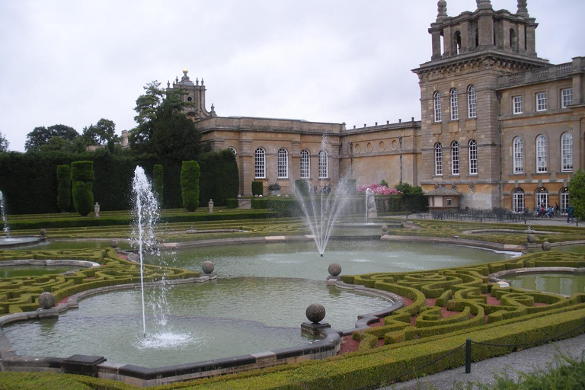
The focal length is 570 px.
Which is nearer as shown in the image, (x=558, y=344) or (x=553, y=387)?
(x=553, y=387)

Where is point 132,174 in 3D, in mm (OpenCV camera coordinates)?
(-11197, -1470, 40188)

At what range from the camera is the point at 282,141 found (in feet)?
160

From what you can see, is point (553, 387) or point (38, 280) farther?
point (38, 280)

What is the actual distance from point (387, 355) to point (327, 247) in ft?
48.2

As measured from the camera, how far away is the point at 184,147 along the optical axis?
143ft

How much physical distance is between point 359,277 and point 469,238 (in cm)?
987

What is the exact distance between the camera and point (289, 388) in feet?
21.0

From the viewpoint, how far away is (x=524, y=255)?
17.2 meters

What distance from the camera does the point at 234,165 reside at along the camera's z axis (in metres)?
44.7

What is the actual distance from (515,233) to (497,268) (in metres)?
11.7

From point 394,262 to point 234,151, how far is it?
3008cm

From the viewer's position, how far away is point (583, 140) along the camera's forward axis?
31.9 m

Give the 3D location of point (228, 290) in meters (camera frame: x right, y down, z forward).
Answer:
(-1.54, 2.29, 13.71)

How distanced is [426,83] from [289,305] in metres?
31.4

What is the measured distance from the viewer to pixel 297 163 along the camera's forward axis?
49.4 meters

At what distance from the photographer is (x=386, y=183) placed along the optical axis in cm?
4678

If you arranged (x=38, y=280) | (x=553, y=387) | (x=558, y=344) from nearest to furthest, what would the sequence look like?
(x=553, y=387) < (x=558, y=344) < (x=38, y=280)

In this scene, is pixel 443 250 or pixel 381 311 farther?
pixel 443 250

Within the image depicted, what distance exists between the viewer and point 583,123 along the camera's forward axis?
3186 cm

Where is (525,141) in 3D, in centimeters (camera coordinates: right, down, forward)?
(1432, -330, 3525)

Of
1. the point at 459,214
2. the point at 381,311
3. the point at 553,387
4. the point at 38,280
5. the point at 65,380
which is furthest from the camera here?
the point at 459,214

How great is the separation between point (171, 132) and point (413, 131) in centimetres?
1896
